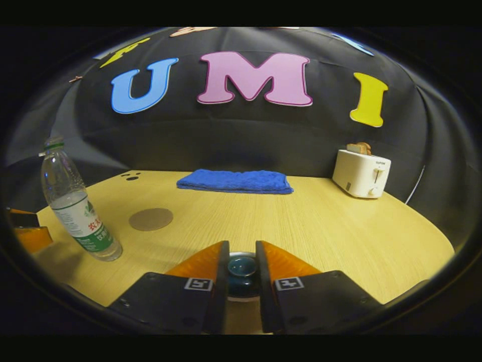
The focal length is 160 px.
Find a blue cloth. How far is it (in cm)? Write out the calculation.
Position in the image: (234, 181)
Endpoints: (180, 179), (288, 182)
Span in the image = √((288 - 180)² + (182 - 179)²) = 108 px
Real span ≈ 37.5 cm
Distance = focal length × real span / span in the image = 160 × 37.5 / 108 = 55.6 cm
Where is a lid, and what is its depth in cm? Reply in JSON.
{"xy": [242, 265], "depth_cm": 10.9}
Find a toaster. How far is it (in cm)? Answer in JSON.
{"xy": [361, 172], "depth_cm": 39.7}
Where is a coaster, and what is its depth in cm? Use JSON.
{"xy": [150, 219], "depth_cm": 31.4}
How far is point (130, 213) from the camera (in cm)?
32.7
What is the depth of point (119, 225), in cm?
27.4
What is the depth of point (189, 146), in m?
0.614
